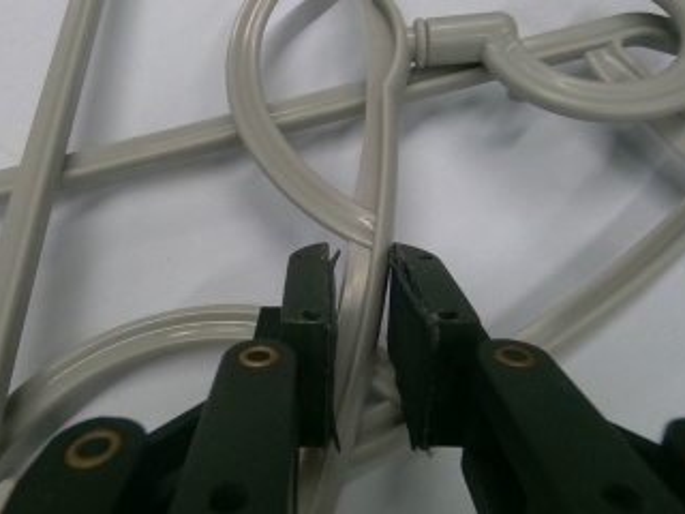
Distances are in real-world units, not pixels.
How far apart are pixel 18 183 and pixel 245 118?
0.064m

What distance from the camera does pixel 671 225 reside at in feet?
0.432

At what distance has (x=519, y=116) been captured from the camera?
0.150m

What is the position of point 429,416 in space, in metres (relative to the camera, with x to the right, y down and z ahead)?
(0.014, 0.026, 0.076)

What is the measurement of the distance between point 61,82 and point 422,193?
114 mm

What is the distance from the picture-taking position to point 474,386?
71 millimetres

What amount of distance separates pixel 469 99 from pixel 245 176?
7.6 centimetres

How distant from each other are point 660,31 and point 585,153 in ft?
0.123

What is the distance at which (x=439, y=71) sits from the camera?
0.451 feet

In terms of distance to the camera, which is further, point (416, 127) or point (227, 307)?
point (416, 127)

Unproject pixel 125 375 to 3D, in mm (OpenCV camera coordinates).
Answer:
(-55, 30, 113)

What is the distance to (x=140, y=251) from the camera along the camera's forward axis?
0.418 feet

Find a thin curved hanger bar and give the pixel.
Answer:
(362, 228)

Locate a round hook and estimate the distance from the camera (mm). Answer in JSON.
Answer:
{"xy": [596, 91], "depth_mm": 121}

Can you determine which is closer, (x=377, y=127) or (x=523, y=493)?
(x=523, y=493)

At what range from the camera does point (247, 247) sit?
12.9 centimetres

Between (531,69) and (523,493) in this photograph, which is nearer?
(523,493)

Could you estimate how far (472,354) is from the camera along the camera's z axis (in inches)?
2.90

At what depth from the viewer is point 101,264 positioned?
126mm
